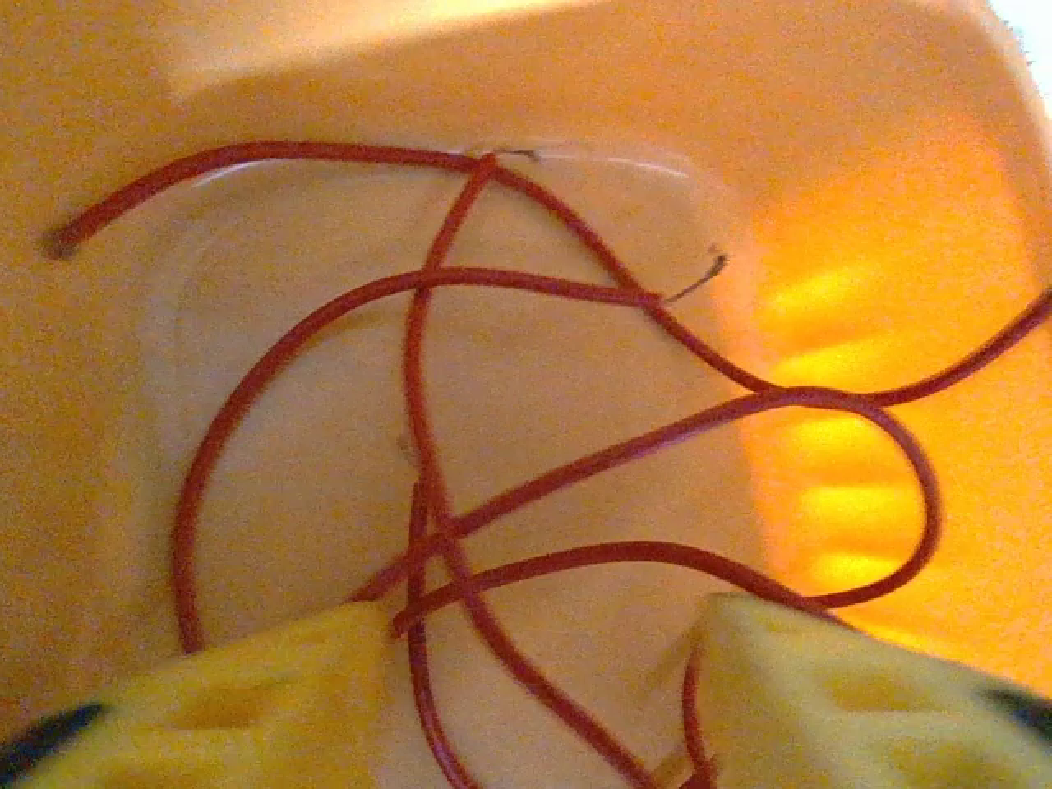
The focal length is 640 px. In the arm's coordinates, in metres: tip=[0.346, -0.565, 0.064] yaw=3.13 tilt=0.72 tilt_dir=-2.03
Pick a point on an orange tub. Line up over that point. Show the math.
Orange tub: at (543, 66)
Going straight down, the gripper lands at: (487, 604)
Error right in the picture ≈ 0.003 m
Error up in the picture ≈ 0.096 m
Picture right, in the arm's axes = (cos(yaw), sin(yaw)) = (cos(3.13), sin(3.13)) = (-1.000, 0.012)
Picture up, in the arm's axes = (-sin(yaw), cos(yaw)) = (-0.012, -1.000)
Move = error right × picture right + error up × picture up = 0.003 × (-1.000, 0.012) + 0.096 × (-0.012, -1.000) = (-0.004, -0.096) m
Goal = tip + move = (0.346, -0.565) + (-0.004, -0.096) = (0.342, -0.661) m
Length of the move = √((-0.004)² + (-0.096)²) = 0.096 m
Lined up to begin with (within 0.02 m)? 0.096 ≥ 0.02, so no
